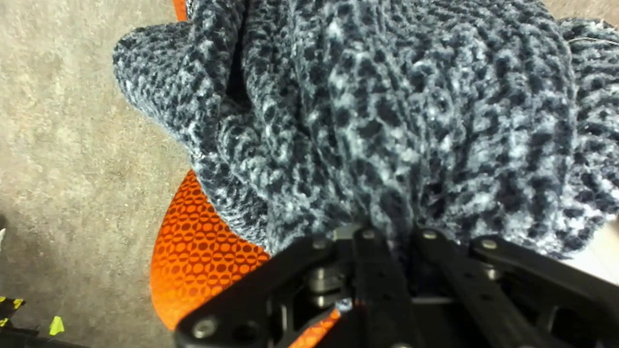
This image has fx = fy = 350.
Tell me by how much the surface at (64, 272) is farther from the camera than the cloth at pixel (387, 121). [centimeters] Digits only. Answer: 181
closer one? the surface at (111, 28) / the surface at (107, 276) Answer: surface at (111, 28)
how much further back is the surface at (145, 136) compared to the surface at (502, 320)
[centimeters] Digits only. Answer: 135
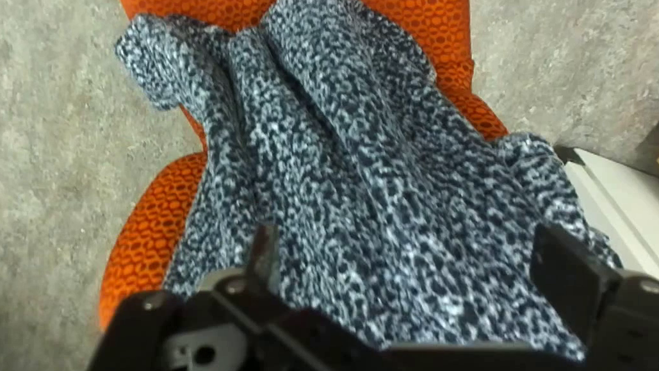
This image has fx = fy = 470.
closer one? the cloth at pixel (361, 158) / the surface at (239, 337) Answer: surface at (239, 337)
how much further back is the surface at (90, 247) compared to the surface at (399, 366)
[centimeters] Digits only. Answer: 164
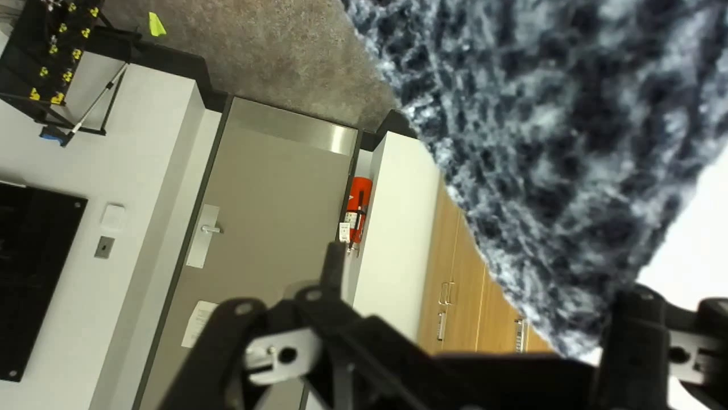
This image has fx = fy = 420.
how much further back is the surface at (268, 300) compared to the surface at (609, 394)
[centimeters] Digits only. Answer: 229
